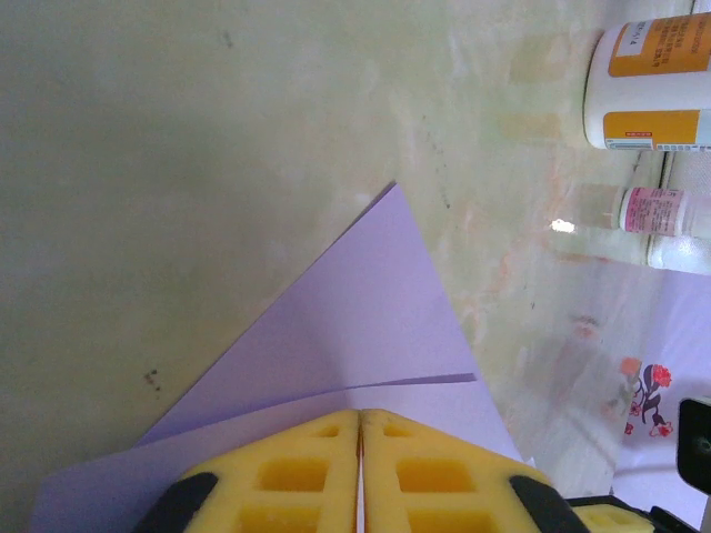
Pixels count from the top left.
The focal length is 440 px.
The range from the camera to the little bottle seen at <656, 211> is 26.3 centimeters.
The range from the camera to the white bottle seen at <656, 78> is 16.0 centimeters.
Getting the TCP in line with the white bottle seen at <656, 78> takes 10.8 centimeters right and 5.5 centimeters up.
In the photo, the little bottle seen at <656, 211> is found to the right of the gripper.
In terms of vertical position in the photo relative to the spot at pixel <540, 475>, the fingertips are further up.
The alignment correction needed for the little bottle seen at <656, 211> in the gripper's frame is 17.8 centimeters right and 2.7 centimeters down.
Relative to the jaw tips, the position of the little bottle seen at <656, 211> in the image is higher.
